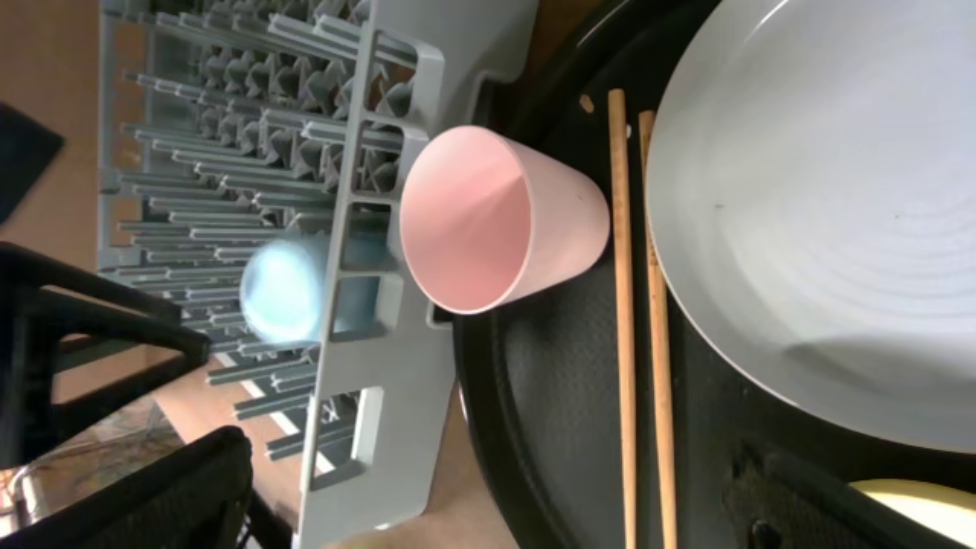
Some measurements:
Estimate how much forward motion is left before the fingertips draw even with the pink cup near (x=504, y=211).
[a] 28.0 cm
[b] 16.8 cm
b
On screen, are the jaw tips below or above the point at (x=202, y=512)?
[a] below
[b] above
b
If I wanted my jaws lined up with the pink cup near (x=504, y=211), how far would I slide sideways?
Right: 0.9 cm
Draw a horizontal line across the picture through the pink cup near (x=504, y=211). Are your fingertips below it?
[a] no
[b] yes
b
